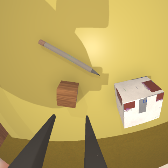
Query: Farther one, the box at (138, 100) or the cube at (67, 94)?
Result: My answer is the cube.
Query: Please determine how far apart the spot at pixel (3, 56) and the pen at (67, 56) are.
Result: I'd say 160 mm.
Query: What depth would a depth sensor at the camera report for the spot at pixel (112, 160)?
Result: It's 1725 mm away.
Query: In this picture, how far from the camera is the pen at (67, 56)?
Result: 179 mm from the camera.
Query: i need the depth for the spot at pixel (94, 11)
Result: Close to 150 mm.
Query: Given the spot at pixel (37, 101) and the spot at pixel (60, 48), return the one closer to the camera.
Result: The spot at pixel (60, 48) is the nearer one.
